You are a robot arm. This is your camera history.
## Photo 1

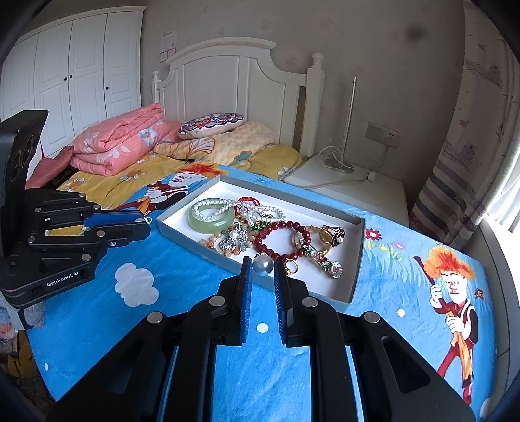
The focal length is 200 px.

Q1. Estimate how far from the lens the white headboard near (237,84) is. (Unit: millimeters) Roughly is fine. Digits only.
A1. 1034

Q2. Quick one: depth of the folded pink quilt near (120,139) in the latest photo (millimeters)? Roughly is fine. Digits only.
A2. 809

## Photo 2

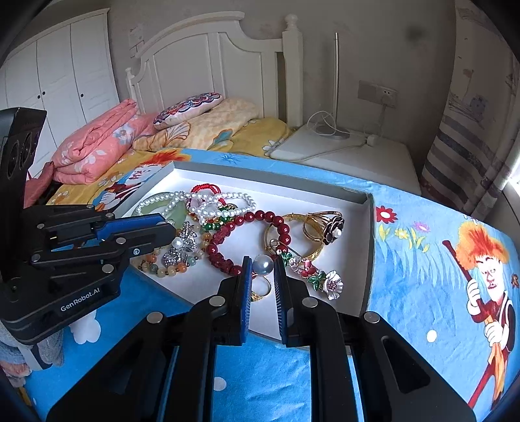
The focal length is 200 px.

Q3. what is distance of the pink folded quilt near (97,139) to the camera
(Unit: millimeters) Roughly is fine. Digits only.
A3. 697

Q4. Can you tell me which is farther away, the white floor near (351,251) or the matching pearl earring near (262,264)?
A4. white floor

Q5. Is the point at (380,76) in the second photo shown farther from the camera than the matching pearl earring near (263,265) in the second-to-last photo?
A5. yes

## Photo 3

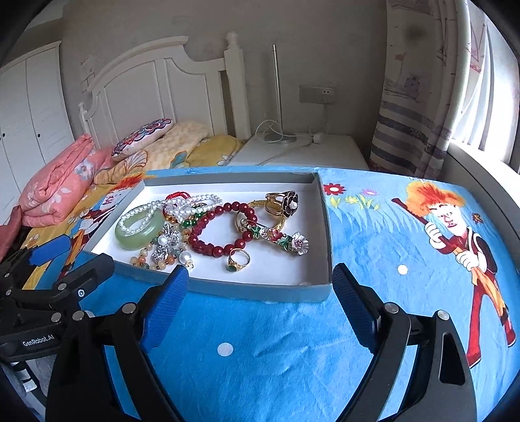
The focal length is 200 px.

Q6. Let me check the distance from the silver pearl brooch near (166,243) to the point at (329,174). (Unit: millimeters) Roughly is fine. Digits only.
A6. 263

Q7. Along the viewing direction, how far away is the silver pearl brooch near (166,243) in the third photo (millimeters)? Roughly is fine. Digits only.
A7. 205

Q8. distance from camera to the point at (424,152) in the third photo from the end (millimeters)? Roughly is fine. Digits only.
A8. 711

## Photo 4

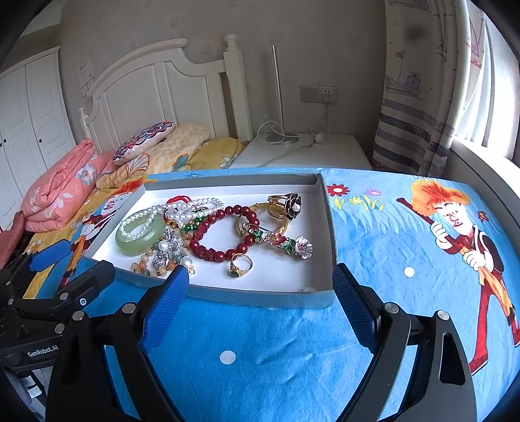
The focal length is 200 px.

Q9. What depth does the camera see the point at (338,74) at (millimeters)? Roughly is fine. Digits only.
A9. 705

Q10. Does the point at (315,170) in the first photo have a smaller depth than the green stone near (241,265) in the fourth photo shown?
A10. no

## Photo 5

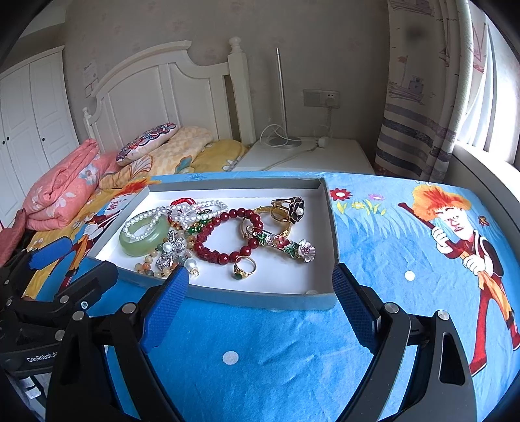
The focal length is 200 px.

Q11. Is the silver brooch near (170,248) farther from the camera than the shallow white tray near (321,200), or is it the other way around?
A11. shallow white tray

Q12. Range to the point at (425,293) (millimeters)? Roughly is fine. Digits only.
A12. 136

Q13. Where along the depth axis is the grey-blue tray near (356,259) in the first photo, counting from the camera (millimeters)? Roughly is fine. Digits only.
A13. 250

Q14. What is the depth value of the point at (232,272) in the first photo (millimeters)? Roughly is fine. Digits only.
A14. 244

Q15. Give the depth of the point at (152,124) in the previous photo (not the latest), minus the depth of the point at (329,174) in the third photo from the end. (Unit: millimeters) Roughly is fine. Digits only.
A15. 721

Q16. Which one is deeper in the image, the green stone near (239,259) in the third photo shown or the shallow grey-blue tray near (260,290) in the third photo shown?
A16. green stone

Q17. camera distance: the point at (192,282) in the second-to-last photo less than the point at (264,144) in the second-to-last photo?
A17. yes

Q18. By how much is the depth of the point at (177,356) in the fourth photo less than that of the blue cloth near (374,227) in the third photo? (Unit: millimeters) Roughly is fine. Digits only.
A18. 90

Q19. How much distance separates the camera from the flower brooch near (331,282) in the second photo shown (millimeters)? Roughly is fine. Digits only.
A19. 146

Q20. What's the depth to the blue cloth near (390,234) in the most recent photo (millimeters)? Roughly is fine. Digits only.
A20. 204

